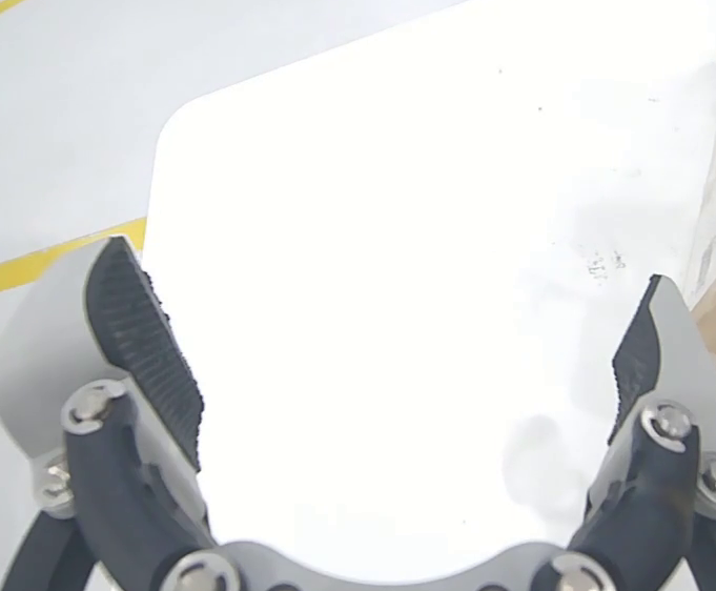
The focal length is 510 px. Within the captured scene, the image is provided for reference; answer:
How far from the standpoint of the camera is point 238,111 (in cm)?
51.8

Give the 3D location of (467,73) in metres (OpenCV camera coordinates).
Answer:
(0.095, -0.194, 0.421)

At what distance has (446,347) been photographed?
1.188 feet

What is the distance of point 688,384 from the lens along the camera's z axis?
94 millimetres

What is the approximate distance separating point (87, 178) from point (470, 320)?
1.573 metres

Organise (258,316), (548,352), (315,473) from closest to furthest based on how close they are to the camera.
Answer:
(548,352)
(315,473)
(258,316)

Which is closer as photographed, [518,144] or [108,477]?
[108,477]

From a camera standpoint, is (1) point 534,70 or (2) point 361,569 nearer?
(2) point 361,569

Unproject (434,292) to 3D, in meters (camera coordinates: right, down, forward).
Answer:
(0.058, -0.002, 0.377)

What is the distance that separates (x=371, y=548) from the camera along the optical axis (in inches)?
13.50

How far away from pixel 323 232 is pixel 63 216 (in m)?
1.443

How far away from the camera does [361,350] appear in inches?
15.27

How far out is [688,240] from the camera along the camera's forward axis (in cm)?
31.5

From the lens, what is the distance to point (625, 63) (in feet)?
1.196

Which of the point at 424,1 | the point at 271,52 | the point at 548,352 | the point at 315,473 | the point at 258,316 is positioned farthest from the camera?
the point at 271,52

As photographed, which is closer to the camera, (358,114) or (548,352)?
(548,352)

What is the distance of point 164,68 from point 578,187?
161.2cm

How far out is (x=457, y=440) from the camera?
13.40 inches

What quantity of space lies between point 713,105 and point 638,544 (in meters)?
0.380

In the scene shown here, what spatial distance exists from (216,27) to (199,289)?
1423 millimetres

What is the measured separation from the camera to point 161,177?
21.03 inches

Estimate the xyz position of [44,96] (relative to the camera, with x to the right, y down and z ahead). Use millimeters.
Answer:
(-1146, -725, 1820)

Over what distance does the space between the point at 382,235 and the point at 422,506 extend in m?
0.202
